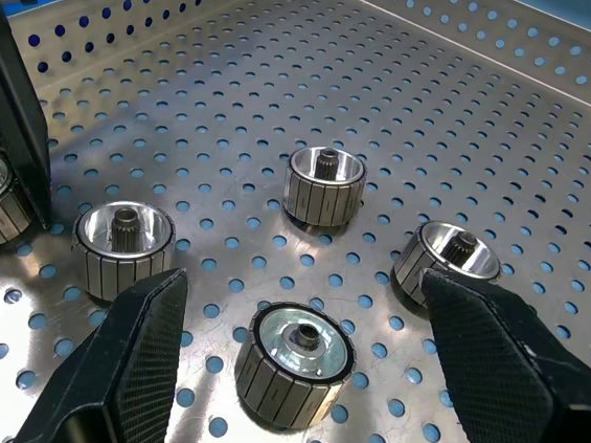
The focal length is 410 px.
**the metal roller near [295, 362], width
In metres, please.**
0.033

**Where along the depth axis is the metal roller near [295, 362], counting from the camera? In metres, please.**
0.124

